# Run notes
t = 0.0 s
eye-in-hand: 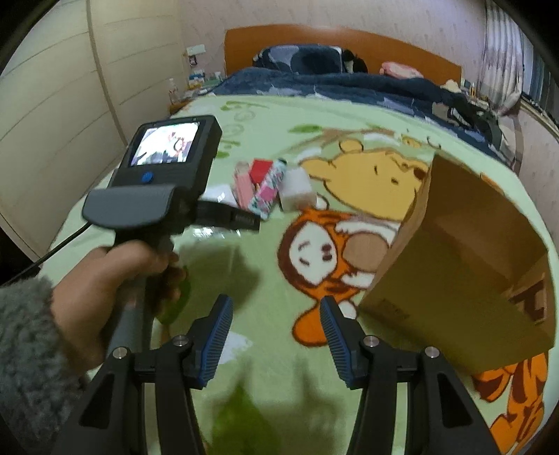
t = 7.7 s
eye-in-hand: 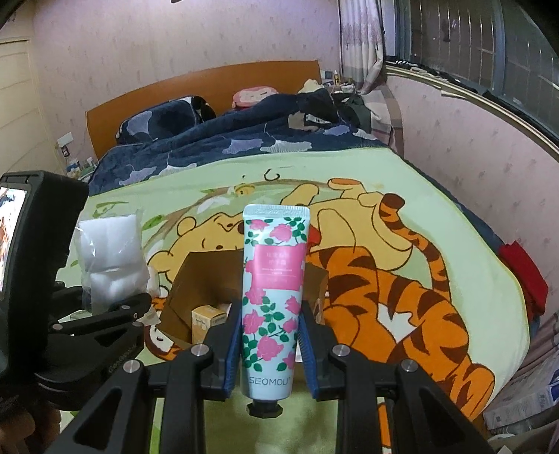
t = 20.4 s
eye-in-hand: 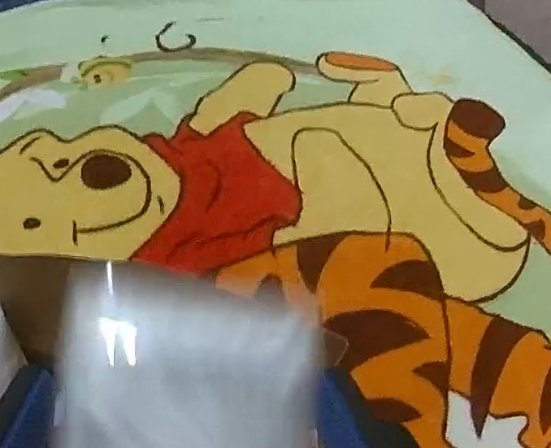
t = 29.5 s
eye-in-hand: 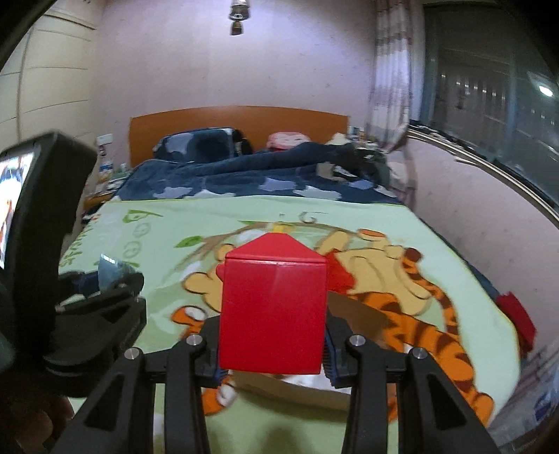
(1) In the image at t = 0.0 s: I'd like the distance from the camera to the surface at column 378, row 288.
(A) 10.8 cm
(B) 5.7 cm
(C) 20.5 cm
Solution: C
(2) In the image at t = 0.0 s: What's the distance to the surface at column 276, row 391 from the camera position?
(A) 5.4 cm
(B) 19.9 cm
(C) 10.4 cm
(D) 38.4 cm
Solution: B
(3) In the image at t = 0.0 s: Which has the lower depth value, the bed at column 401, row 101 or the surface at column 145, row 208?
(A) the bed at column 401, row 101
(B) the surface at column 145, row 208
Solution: B
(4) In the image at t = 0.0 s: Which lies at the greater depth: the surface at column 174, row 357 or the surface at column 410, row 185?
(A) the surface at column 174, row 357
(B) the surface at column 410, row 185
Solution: B
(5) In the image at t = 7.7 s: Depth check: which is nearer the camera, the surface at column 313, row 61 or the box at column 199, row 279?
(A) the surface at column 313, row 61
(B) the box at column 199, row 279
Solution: B
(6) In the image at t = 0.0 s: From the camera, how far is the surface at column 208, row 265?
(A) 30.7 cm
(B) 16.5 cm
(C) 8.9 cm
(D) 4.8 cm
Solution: A
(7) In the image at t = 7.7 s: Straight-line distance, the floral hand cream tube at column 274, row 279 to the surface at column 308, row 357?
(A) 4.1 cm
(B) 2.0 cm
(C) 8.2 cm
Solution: A
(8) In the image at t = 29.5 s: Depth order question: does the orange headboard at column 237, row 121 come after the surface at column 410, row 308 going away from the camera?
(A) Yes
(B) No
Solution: A
